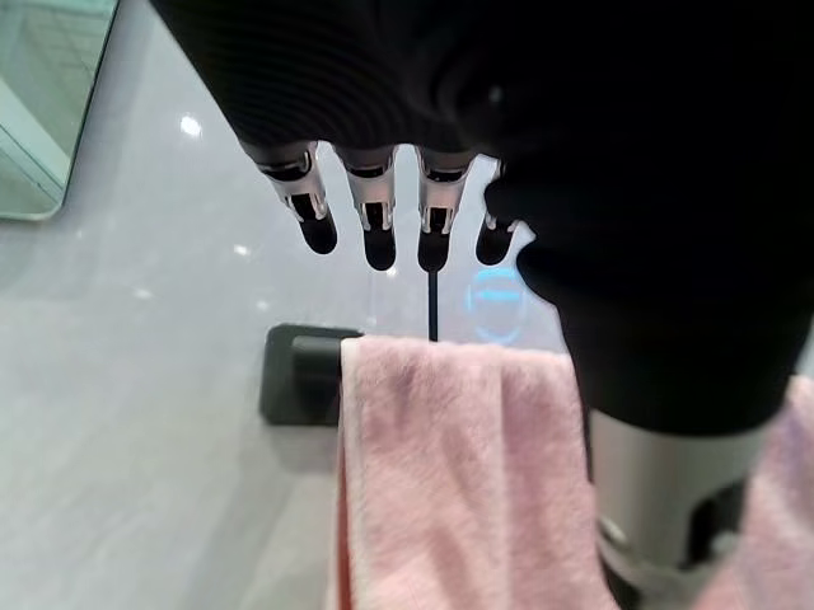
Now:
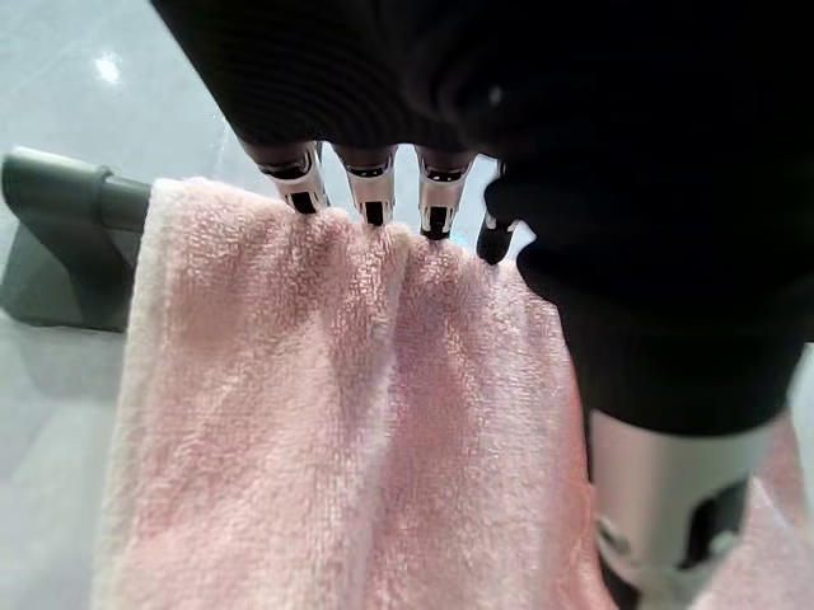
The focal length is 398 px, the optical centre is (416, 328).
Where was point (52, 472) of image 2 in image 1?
[298, 522]
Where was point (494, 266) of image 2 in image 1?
hidden
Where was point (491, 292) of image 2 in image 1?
hidden
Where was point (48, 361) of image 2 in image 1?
[288, 448]
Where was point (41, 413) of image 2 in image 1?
[287, 483]
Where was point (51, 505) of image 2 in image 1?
[300, 545]
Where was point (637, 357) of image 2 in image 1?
on the gripper
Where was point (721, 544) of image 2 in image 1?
on the gripper
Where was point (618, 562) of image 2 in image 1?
on the gripper
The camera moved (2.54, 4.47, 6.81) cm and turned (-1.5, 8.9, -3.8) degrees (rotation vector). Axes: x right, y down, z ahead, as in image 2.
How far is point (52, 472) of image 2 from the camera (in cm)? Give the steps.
Same point in image 1: (298, 522)
Lens distortion: small
Without the rotation = (298, 522) rotated by (1.5, -8.9, 3.8) degrees = (216, 510)
Shift in x = 216 - 52 = 164 px
Pixels from centre = 216 - 416 = -200 px
Depth = (focal length * move right - pixels from centre * move ahead) / shift = (398 * 2.54 - (-200) * 6.81) / 164 = (1010.92 - (-1362)) / 164 = 2372.92 / 164 = 14.5 cm
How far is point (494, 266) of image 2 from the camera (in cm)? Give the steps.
Same point in image 1: hidden, so can't triangulate
Depth ~ 16.5 cm
